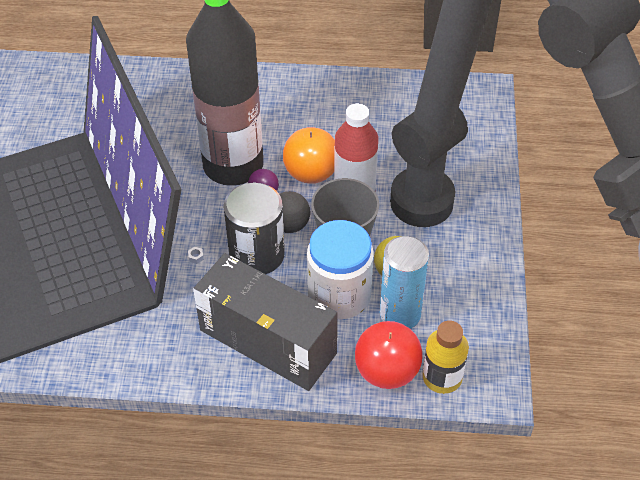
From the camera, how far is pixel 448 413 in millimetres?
1256

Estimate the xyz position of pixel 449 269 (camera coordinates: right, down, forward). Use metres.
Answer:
(0.172, 0.039, 1.390)

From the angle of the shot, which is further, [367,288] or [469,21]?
[367,288]

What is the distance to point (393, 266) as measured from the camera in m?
1.230

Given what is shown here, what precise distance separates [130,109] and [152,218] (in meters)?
0.139

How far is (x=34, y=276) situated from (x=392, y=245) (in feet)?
1.568

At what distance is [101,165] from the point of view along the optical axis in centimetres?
147.1

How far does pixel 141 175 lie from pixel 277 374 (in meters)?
0.300

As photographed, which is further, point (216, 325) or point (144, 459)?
point (144, 459)

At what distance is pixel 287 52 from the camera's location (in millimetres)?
2949

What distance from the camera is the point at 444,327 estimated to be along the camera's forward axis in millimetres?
1213

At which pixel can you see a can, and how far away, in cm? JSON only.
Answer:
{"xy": [403, 280], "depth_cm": 124.1}

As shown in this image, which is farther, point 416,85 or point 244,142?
point 416,85

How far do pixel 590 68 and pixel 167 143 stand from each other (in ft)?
2.329

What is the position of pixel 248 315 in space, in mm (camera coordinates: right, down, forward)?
(-84, 89, 1232)

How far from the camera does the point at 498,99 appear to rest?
5.212ft

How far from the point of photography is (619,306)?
2.408 metres

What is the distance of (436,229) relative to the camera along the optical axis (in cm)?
143.2
